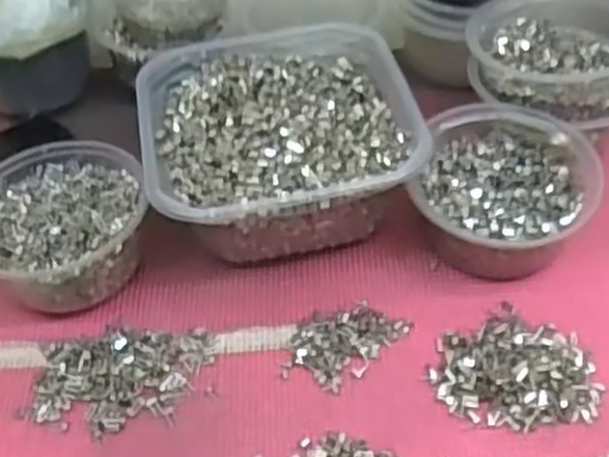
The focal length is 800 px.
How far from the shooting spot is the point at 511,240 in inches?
18.03

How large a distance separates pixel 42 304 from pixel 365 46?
0.275 meters

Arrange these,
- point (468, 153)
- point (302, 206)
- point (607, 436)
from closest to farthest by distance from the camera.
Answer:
point (607, 436)
point (302, 206)
point (468, 153)

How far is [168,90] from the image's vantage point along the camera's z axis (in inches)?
21.48

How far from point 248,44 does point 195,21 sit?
0.190 ft

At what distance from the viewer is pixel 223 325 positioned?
0.488 m

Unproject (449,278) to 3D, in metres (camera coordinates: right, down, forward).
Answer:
(0.090, 0.031, 0.498)

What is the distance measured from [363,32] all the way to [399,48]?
7.9 cm

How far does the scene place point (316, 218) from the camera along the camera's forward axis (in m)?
0.477

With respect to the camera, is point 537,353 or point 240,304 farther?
point 240,304

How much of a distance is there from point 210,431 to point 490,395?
0.503 feet

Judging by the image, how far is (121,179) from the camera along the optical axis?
50.5cm

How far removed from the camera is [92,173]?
52.1cm

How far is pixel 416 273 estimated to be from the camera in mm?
504

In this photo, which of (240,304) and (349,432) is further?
(240,304)

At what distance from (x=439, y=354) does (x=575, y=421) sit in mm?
80

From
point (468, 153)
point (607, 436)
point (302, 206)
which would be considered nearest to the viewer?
point (607, 436)

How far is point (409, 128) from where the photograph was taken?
49.2cm

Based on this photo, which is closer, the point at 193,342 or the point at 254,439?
the point at 254,439

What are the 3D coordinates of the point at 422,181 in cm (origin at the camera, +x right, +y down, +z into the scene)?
(7.4, -2.9, 49.9)

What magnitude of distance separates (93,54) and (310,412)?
36.2 centimetres

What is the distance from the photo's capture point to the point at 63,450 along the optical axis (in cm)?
43.4

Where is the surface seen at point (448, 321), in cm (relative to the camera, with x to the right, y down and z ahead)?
(8.5, 5.5, 47.5)
